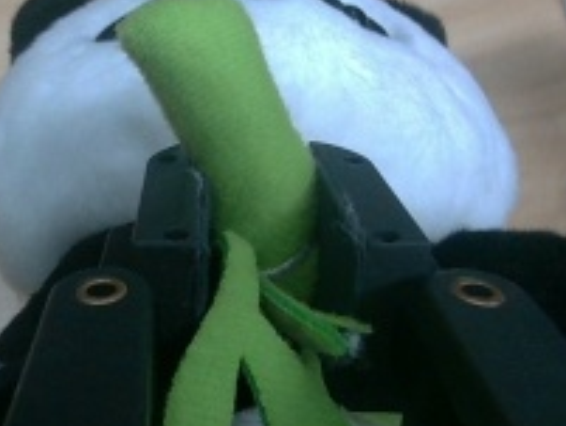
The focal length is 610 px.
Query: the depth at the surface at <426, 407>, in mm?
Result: 76 mm.
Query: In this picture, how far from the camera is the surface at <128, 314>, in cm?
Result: 6.6 cm.
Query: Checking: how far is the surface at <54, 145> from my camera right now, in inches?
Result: 4.5 in.
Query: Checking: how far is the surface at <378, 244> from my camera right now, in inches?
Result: 3.1 in.
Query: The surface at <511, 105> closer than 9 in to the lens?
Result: No.
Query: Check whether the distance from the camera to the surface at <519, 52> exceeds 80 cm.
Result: No.
